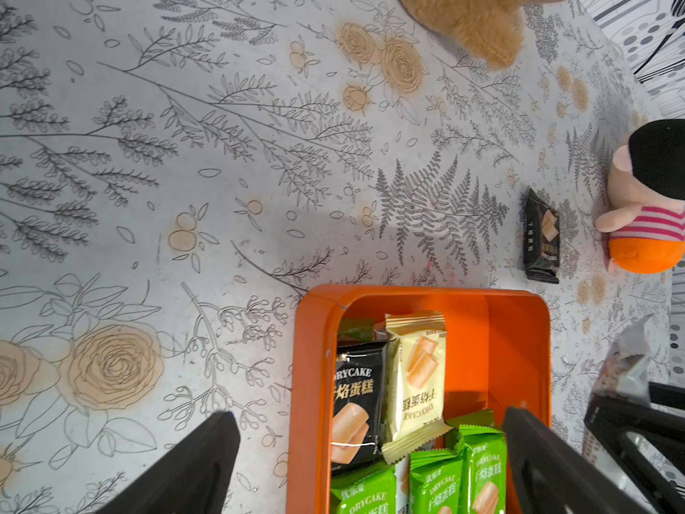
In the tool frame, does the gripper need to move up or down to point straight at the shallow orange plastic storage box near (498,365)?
Down
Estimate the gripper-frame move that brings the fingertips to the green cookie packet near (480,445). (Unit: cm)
9.0cm right, then 13.3cm down, then 7.6cm forward
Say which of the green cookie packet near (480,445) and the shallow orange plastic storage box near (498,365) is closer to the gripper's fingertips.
The green cookie packet
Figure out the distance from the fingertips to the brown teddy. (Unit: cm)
24.1cm
